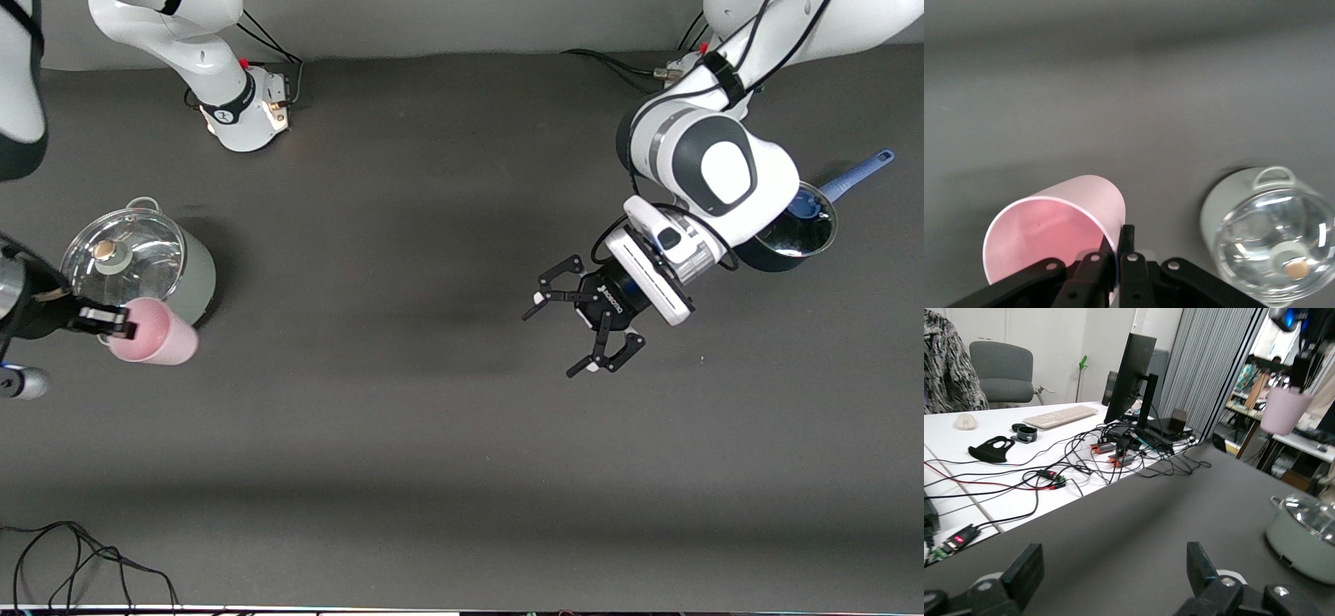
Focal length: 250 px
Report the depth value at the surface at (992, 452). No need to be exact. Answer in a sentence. The camera is separated from the surface at (992, 452) by 0.8 metres.
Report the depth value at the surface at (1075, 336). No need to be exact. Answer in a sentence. The camera is separated from the surface at (1075, 336) by 2.4 metres.
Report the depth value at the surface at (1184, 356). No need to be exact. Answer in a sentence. The camera is separated from the surface at (1184, 356) by 2.5 metres.
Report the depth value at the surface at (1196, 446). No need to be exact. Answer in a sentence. The camera is separated from the surface at (1196, 446) by 1.3 metres.
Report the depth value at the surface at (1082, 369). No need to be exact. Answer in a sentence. The camera is separated from the surface at (1082, 369) by 2.6 metres.
